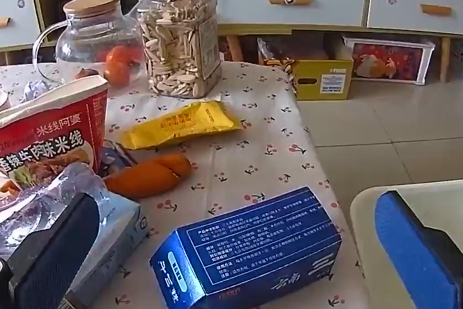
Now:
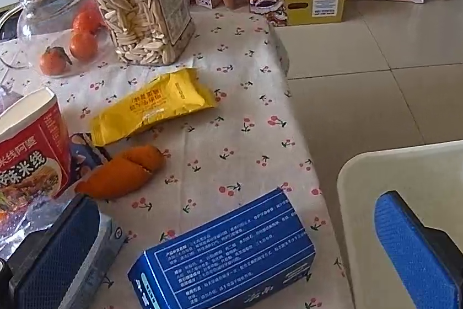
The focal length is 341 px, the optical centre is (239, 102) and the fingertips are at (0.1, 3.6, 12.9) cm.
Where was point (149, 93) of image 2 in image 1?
[179, 115]
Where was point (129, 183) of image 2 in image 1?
[157, 185]
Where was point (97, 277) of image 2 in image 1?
[115, 263]
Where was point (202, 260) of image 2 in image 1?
[234, 239]
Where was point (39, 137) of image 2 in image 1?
[84, 117]
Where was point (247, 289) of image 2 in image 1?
[277, 269]
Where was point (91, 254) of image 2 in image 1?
[114, 236]
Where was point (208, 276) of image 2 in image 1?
[240, 253]
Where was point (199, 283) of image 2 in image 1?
[231, 259]
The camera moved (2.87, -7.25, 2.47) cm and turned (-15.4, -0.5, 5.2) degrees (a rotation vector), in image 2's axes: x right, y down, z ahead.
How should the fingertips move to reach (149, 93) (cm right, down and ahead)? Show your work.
Match in image 1: (179, 115)
Lens distortion: small
With the camera's turn undone = (179, 115) rotated by (15.4, 0.5, -5.2) degrees = (178, 28)
Disparity in y = 28 - 93 = -65 px
Pixels from centre = 28 - 102 = -74 px
Depth = (focal length * move down - pixels from centre * move ahead) / disparity = (341 * (-7.25) - (-74) * 2.47) / (-65) = (-2472.25 - (-182.78)) / (-65) = -2289.47 / (-65) = 35.2 cm
Right of the camera ≈ -9.5 cm
Down from the camera ≈ -0.9 cm
From the fingertips = (right, down, depth) - fingertips = (-9.5, -0.9, 35.2) - (0.1, 3.6, 12.9) = (-9.6, -4.5, 22.3) cm
Between the fingers? no
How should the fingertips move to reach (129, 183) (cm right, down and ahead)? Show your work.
Match in image 1: (157, 185)
Lens distortion: small
With the camera's turn undone = (157, 185) rotated by (15.4, 0.5, -5.2) degrees = (166, 98)
Disparity in y = 98 - 183 = -85 px
Pixels from centre = 98 - 102 = -4 px
Depth = (focal length * move down - pixels from centre * move ahead) / disparity = (341 * (-7.25) - (-4) * 2.47) / (-85) = (-2472.25 - (-9.88)) / (-85) = -2462.37 / (-85) = 29.0 cm
Right of the camera ≈ -9.8 cm
Down from the camera ≈ 7.3 cm
From the fingertips = (right, down, depth) - fingertips = (-9.8, 7.3, 29.0) - (0.1, 3.6, 12.9) = (-9.9, 3.7, 16.1) cm
Between the fingers? no
